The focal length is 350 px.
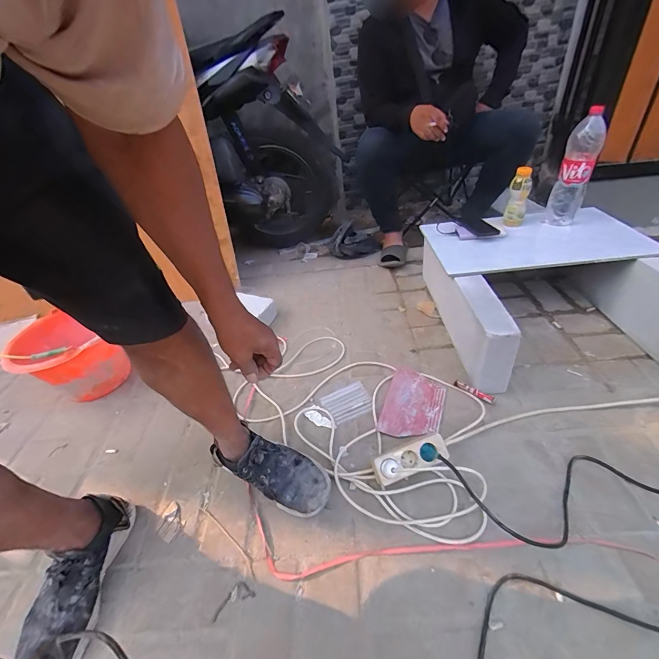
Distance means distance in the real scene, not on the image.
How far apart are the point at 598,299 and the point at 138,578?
1.391m

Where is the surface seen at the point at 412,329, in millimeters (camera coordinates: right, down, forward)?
(266, -1, 1116)

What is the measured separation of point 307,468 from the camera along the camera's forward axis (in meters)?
0.734

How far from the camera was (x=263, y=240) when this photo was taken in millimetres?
1753

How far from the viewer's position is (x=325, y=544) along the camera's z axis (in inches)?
26.10

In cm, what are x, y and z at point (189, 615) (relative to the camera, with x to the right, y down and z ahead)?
(-23.7, 48.2, 59.0)

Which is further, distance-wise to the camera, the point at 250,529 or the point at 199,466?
the point at 199,466

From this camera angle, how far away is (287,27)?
4.925ft

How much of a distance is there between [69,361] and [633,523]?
1.246 m

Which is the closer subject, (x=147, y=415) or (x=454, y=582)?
(x=454, y=582)

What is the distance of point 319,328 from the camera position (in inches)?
45.75

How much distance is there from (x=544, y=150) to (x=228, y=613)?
223.6cm

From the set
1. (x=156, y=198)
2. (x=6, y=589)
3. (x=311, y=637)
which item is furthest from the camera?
(x=6, y=589)

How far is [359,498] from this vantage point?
714mm

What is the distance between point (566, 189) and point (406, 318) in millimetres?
606

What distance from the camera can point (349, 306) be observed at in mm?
1246

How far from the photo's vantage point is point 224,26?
1460 millimetres

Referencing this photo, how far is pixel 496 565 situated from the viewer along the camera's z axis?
0.600 meters

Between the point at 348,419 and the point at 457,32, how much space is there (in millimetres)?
1280

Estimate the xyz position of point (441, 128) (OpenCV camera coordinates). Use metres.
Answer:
(0.336, -0.603, 1.049)

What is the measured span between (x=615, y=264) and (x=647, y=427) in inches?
18.93

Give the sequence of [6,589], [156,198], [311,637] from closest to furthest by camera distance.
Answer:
[156,198] < [311,637] < [6,589]

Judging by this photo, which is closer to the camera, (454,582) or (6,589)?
(454,582)
